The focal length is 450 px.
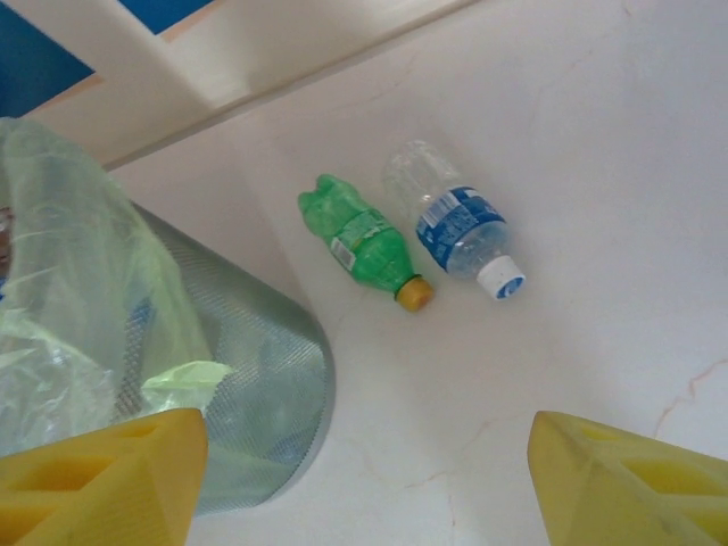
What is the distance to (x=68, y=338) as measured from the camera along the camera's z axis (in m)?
0.17

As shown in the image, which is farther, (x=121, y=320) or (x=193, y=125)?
(x=193, y=125)

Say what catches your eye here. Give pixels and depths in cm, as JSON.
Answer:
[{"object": "yellow cap", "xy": [414, 294], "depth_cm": 38.3}, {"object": "bin", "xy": [251, 377], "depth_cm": 31.4}]

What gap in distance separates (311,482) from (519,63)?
45.2 cm

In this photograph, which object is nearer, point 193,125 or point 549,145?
point 549,145

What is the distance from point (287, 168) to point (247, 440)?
13.64 inches

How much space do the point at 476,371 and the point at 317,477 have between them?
170 millimetres

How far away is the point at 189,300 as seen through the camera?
0.867 feet

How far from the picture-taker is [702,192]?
33.0 centimetres

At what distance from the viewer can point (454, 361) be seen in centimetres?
37.4

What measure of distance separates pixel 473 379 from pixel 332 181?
224mm

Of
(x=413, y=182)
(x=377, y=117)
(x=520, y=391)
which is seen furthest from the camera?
(x=377, y=117)

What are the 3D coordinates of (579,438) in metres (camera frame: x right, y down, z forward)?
(0.038, 0.029, 0.077)

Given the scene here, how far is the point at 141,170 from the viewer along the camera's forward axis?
730mm

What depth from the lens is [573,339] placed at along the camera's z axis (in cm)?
33.7

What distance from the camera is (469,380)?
14.31 inches

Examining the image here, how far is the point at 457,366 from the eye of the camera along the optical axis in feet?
1.22

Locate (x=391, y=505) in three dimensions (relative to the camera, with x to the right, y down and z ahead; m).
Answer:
(0.024, 0.188, 0.358)
